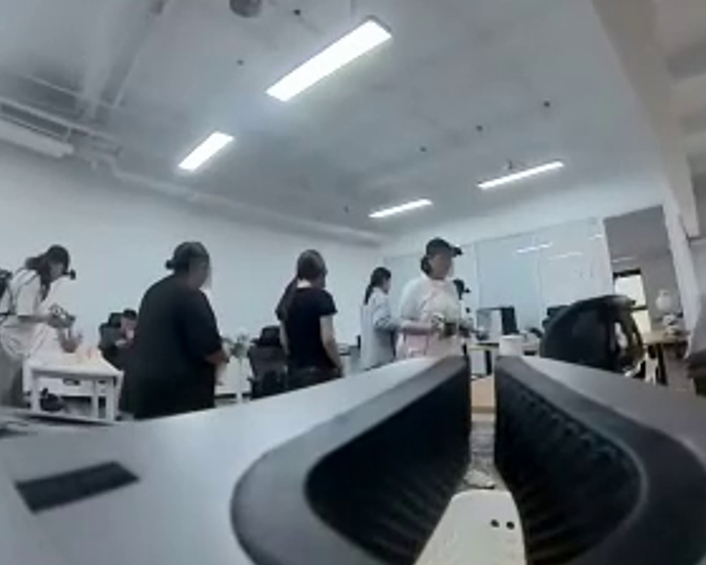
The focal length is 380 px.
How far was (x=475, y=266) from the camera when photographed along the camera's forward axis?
19.320 feet

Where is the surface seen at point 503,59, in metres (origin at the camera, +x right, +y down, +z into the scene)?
(1.439, -2.248, 3.217)

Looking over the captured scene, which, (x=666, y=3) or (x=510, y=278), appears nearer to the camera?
(x=666, y=3)

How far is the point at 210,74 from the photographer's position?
3.90m

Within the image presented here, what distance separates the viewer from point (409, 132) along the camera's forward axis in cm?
501.0

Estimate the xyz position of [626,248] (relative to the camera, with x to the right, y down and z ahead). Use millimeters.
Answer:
(3620, -286, 4303)

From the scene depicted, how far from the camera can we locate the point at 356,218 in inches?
263.95

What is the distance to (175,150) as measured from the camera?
5199mm

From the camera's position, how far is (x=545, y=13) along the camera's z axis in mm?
2489

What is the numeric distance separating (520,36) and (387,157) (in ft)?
10.49

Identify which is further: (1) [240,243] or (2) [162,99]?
(1) [240,243]

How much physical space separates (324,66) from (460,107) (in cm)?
248.0

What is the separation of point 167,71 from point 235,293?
3292 mm

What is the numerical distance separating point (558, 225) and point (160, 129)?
579.9cm

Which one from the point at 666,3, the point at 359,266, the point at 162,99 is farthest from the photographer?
the point at 359,266

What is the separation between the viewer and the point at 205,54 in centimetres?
353.7

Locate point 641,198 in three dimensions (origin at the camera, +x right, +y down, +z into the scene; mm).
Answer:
(3811, -964, 4066)

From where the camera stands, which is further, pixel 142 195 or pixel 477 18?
pixel 142 195

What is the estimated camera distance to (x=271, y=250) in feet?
21.28

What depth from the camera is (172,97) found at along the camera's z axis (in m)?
4.35

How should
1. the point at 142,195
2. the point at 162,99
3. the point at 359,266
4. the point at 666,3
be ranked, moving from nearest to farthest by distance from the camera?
the point at 666,3
the point at 162,99
the point at 142,195
the point at 359,266

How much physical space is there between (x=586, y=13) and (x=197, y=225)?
18.859 ft

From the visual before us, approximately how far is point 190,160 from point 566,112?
463.0 cm
